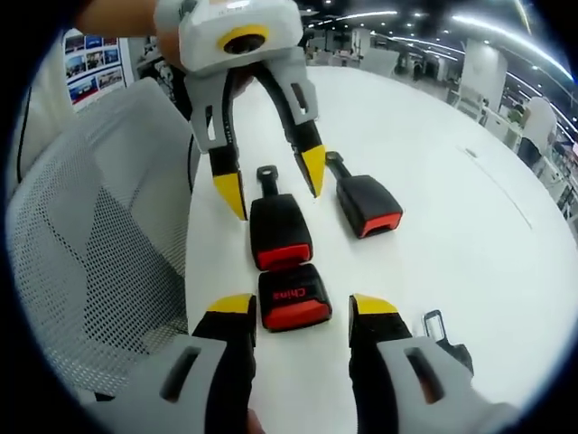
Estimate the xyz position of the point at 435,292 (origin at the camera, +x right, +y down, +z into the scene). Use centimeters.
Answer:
(14.5, 7.7, 14.4)

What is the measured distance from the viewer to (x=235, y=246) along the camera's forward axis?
19.2 cm

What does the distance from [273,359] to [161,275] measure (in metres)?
0.136

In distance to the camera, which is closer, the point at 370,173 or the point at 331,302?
the point at 331,302

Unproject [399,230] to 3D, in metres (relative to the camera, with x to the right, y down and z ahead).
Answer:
(0.123, 0.015, 0.198)

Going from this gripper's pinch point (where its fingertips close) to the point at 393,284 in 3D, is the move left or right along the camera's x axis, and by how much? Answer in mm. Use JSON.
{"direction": "right", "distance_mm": 91}

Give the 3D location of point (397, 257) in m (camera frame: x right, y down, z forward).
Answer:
(0.109, 0.042, 0.176)

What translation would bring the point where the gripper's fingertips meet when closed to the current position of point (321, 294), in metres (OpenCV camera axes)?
(0.016, -0.004, 0.008)

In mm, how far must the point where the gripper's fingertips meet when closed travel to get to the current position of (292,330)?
32

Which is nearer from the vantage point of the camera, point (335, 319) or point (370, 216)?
point (335, 319)

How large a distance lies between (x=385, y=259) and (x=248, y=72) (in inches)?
8.53

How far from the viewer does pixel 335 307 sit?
0.485ft

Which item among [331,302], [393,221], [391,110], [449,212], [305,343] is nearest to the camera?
[305,343]

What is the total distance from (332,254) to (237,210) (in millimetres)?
99

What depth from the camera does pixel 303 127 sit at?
0.143 meters

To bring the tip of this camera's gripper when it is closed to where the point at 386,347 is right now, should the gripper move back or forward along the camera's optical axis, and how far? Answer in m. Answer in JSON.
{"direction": "back", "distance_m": 0.072}

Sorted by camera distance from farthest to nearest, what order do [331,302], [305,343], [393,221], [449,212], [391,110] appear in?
1. [391,110]
2. [449,212]
3. [393,221]
4. [331,302]
5. [305,343]

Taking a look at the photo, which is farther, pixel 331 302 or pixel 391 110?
pixel 391 110

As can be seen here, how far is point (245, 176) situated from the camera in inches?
10.42

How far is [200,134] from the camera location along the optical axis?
0.405 feet

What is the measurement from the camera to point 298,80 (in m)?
0.121

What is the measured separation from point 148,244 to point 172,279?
4.7 cm

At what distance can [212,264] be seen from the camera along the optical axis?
0.582ft

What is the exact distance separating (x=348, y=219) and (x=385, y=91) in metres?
0.680

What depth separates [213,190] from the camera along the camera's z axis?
25.0cm

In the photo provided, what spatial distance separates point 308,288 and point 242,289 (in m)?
0.064

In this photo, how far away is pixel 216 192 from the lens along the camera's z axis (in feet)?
0.811
